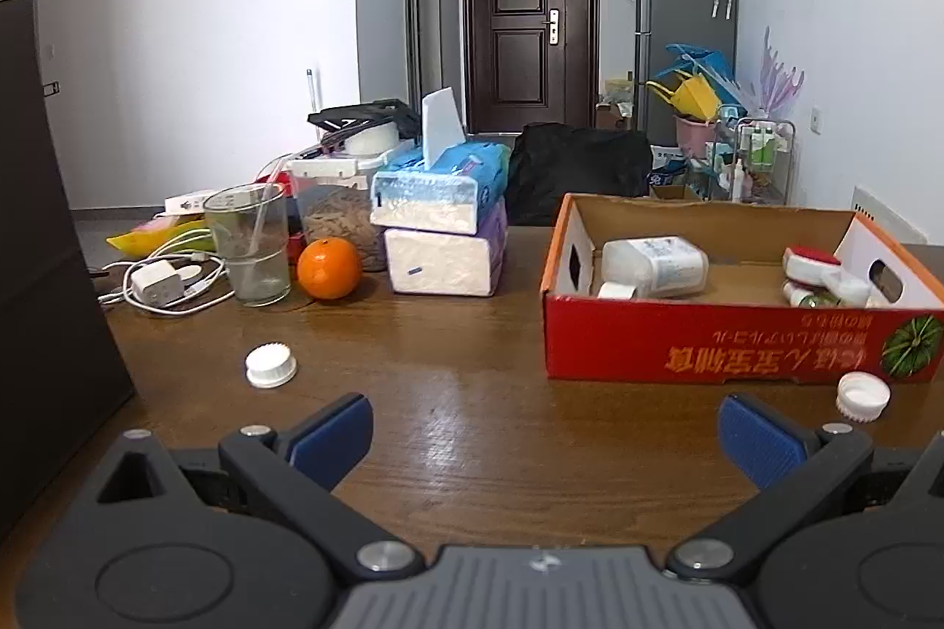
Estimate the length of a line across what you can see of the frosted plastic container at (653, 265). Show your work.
Physical size ≈ 10.3 cm
Opposite edges: (601, 266), (708, 266)
Size in pixels = 708 - 601 = 107 px
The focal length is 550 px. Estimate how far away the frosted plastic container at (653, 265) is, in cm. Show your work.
Depth = focal length × physical size / size in pixels = 550 × 10.3 / 107 = 52.9 cm
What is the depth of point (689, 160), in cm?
276.1
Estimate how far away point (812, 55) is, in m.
1.789
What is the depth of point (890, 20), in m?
1.195
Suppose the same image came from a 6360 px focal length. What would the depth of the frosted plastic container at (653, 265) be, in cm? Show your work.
Depth = focal length × physical size / size in pixels = 6360 × 10.3 / 107 = 612.2 cm
